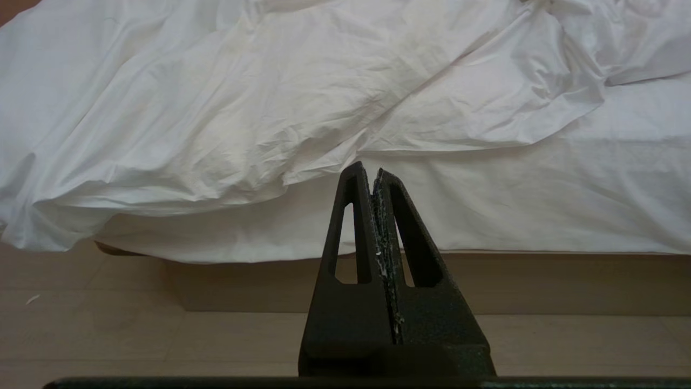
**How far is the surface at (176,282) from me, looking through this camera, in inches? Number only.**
31.8

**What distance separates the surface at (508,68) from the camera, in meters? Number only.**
0.530

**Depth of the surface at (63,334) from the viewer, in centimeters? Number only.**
83.7

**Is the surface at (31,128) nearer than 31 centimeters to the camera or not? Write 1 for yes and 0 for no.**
0

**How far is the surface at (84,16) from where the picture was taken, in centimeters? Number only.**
57.3

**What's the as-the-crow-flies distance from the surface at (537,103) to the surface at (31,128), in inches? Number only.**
26.5

